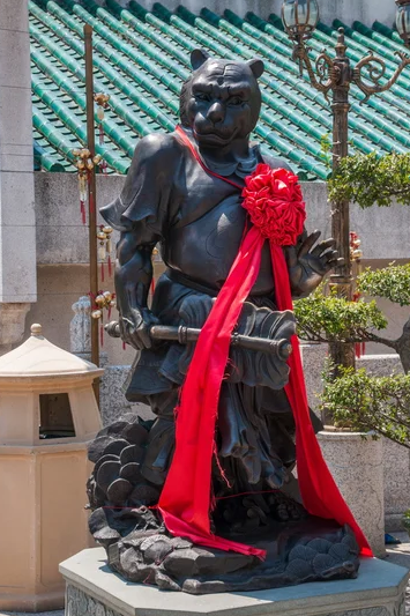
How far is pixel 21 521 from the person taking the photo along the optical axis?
740 cm

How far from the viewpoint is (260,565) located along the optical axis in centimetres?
513

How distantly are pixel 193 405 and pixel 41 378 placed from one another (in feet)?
8.20

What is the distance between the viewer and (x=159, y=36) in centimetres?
1312

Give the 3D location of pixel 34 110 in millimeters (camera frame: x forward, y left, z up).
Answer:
(11055, 1821, 2103)

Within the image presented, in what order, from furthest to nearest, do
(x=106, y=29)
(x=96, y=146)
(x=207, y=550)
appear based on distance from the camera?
(x=106, y=29)
(x=96, y=146)
(x=207, y=550)

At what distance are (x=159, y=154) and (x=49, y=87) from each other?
6.44 meters

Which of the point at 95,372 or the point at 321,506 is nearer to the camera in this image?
the point at 321,506

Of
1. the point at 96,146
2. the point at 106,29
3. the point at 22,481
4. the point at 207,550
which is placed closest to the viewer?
the point at 207,550

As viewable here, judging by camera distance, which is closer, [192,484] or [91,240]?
[192,484]

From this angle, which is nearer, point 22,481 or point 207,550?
point 207,550

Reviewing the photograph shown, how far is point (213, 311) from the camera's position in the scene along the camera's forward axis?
206 inches

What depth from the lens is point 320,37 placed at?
13.9 metres

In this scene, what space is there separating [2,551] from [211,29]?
8.20 m

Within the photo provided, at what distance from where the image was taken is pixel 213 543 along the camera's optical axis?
5121mm

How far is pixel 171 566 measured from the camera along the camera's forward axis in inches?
197

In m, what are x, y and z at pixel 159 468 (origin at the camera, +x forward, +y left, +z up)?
(5.48, 0.24, -0.85)

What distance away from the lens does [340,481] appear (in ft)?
28.1

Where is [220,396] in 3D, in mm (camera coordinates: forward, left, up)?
(5348, -77, -459)

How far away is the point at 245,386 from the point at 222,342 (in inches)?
15.1

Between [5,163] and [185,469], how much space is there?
15.1 ft

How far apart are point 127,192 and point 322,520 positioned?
2.06m

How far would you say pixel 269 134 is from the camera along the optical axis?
38.0 ft
